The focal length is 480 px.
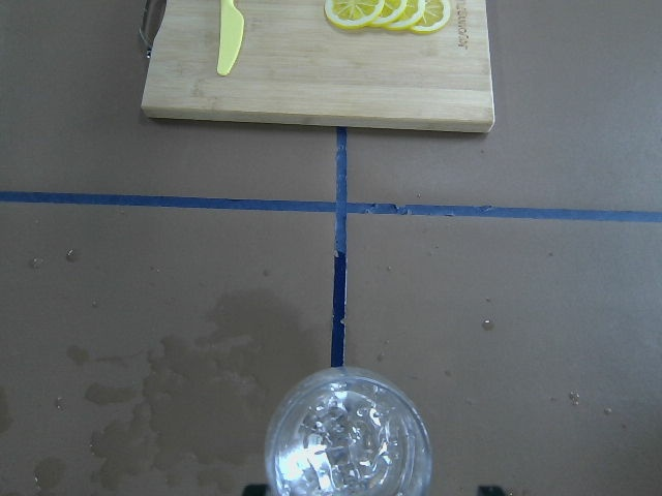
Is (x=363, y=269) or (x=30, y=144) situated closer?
(x=363, y=269)

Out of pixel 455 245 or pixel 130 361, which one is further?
pixel 455 245

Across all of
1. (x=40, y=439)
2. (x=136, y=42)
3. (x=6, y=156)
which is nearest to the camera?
(x=40, y=439)

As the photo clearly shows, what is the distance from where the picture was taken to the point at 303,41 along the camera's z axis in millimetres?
469

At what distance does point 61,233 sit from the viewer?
0.419 m

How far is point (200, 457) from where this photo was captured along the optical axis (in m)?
0.364

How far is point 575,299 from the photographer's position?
1.344 feet

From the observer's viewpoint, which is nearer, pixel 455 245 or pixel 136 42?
pixel 455 245

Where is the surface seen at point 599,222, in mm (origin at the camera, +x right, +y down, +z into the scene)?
(242, -22, 433)

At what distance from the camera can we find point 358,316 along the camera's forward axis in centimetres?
40.1

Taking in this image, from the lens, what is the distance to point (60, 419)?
0.370 meters

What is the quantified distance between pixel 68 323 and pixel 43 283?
0.043 m

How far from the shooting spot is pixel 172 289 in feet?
1.328

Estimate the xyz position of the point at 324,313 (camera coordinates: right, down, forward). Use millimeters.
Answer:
(-7, 56, 401)

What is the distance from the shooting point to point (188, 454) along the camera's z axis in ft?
1.195

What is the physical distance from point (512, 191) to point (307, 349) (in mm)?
235

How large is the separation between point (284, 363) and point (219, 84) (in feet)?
0.869

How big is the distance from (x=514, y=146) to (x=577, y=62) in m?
0.126

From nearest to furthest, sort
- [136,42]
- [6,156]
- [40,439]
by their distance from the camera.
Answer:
[40,439], [6,156], [136,42]

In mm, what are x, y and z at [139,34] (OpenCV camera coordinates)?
(-197, -217, 488)

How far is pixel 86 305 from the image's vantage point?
0.399 metres

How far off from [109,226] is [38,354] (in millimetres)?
118

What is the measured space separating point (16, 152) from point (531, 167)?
481 mm
